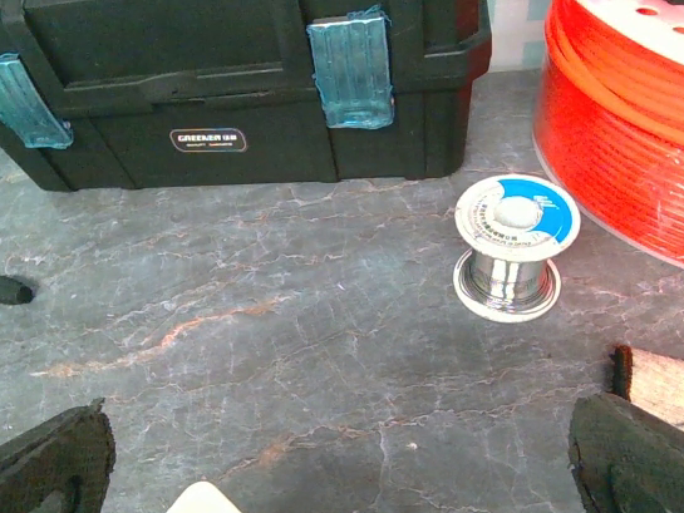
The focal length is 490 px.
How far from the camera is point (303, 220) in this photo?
1.236ft

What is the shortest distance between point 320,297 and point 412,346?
7.1 centimetres

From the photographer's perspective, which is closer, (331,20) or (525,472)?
(525,472)

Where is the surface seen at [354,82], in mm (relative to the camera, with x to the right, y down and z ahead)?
(8, -109, 307)

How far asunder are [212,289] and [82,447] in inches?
10.47

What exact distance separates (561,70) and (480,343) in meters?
0.18

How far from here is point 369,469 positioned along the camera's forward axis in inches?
9.97

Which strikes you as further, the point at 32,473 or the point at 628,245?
the point at 628,245

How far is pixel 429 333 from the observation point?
29.9 centimetres

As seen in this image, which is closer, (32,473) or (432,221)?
(32,473)

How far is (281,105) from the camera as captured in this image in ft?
1.10

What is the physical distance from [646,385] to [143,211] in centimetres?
37.7

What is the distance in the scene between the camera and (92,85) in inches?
13.22

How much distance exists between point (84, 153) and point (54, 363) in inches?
6.91

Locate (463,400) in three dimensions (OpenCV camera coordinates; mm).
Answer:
(67, 79, 269)

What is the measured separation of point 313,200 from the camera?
0.39 m

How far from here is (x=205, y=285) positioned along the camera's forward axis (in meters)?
0.35

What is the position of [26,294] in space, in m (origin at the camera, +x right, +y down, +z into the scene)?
(-0.241, 0.029, 0.360)

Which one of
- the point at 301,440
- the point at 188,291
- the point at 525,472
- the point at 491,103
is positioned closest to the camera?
the point at 525,472

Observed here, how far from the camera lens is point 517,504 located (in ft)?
0.77

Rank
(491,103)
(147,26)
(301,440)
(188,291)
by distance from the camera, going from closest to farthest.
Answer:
(301,440)
(147,26)
(188,291)
(491,103)

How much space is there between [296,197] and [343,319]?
12.4 centimetres

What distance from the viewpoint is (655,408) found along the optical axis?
0.793 feet
